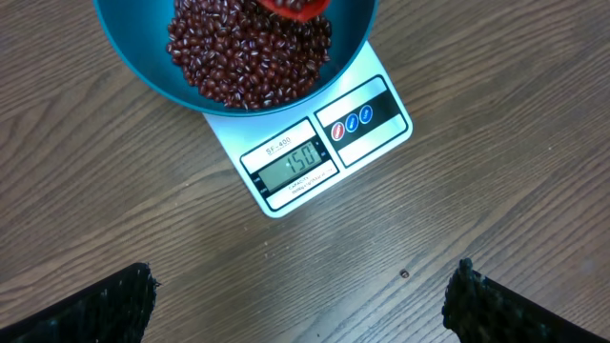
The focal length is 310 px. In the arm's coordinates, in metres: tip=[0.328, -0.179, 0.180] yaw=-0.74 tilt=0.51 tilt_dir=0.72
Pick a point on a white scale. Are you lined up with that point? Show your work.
White scale: pixel (297, 148)
Spot straight below the gripper: (291, 218)
Offset right in the picture ≈ 0.004 m
Offset up in the picture ≈ 0.062 m
Picture right, in the arm's axes = (cos(yaw), sin(yaw)) = (cos(-0.74), sin(-0.74)) = (0.738, -0.674)
Picture up, in the arm's axes = (-sin(yaw), cos(yaw)) = (0.674, 0.738)
Move = offset right * picture right + offset up * picture up = 0.004 * (0.738, -0.674) + 0.062 * (0.674, 0.738) = (0.045, 0.043) m
Goal = tip + move = (0.328, -0.179) + (0.045, 0.043) = (0.373, -0.136) m
Length of the move = sqrt(0.045^2 + 0.043^2) = 0.062 m
Lined up (within 0.02 m)? 0.062 >= 0.02, so no
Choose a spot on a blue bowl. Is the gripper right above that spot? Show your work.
Blue bowl: pixel (134, 19)
Spot straight below the gripper: (291, 218)
Offset right in the picture ≈ -0.108 m
Offset up in the picture ≈ 0.139 m
Picture right, in the arm's axes = (cos(yaw), sin(yaw)) = (cos(-0.74), sin(-0.74)) = (0.738, -0.674)
Picture up, in the arm's axes = (-sin(yaw), cos(yaw)) = (0.674, 0.738)
Move = offset right * picture right + offset up * picture up = -0.108 * (0.738, -0.674) + 0.139 * (0.674, 0.738) = (0.014, 0.175) m
Goal = tip + move = (0.328, -0.179) + (0.014, 0.175) = (0.342, -0.004) m
Length of the move = sqrt(0.014^2 + 0.175^2) = 0.176 m
Lined up (within 0.02 m)? 0.176 >= 0.02, so no
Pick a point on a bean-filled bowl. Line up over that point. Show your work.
Bean-filled bowl: pixel (235, 61)
Spot straight below the gripper: (291, 218)
Offset right in the picture ≈ -0.042 m
Offset up in the picture ≈ 0.117 m
Picture right, in the arm's axes = (cos(yaw), sin(yaw)) = (cos(-0.74), sin(-0.74)) = (0.738, -0.674)
Picture up, in the arm's axes = (-sin(yaw), cos(yaw)) = (0.674, 0.738)
Move = offset right * picture right + offset up * picture up = -0.042 * (0.738, -0.674) + 0.117 * (0.674, 0.738) = (0.048, 0.115) m
Goal = tip + move = (0.328, -0.179) + (0.048, 0.115) = (0.376, -0.064) m
Length of the move = sqrt(0.048^2 + 0.115^2) = 0.125 m
Lined up before moving (within 0.02 m)? 0.125 >= 0.02, so no
